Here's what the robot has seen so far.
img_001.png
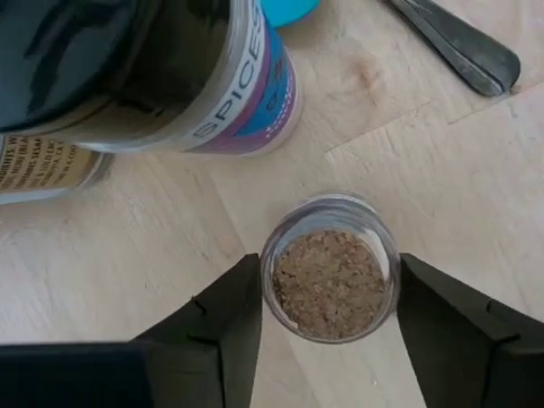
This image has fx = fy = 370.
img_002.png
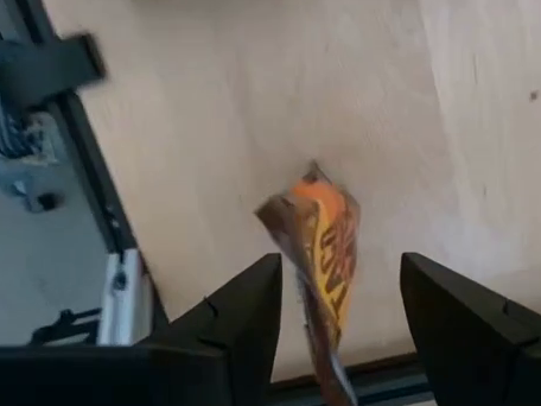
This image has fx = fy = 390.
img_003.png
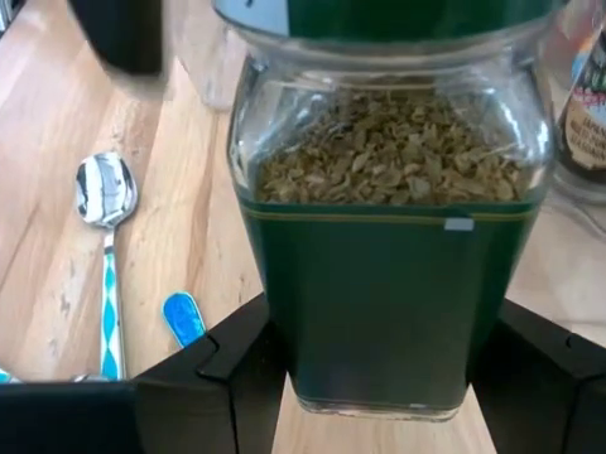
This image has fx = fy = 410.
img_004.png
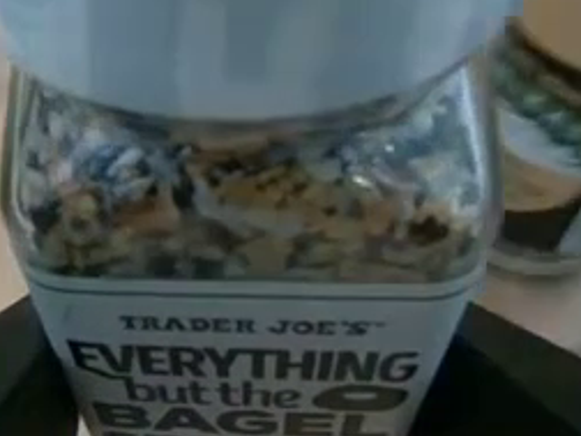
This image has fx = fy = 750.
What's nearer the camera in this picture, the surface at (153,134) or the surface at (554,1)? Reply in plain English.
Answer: The closer one is the surface at (153,134).
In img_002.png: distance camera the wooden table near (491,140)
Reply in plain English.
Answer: It's about 19.4 centimetres away.
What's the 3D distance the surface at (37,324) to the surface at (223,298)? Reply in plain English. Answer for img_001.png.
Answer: roughly 15.6 centimetres
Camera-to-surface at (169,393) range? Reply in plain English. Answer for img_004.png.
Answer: It's 7.8 centimetres away.
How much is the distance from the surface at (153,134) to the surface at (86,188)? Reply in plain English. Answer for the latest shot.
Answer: Around 0.7 centimetres, point to point.
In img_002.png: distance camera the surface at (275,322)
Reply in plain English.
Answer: Roughly 9.3 centimetres.
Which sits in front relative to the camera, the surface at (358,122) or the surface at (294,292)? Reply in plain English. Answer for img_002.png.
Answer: That's the surface at (358,122).
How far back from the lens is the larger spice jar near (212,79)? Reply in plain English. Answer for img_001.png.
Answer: Estimated at 6.0 centimetres.
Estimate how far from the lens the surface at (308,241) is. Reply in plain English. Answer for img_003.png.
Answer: Somewhere near 6.2 centimetres.
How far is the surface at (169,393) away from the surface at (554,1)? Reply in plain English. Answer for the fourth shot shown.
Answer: They're about 15.8 centimetres apart.
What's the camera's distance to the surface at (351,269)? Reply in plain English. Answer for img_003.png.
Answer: Maybe 6.3 centimetres.
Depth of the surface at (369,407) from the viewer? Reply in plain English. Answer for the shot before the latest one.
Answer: That's 9.0 centimetres.
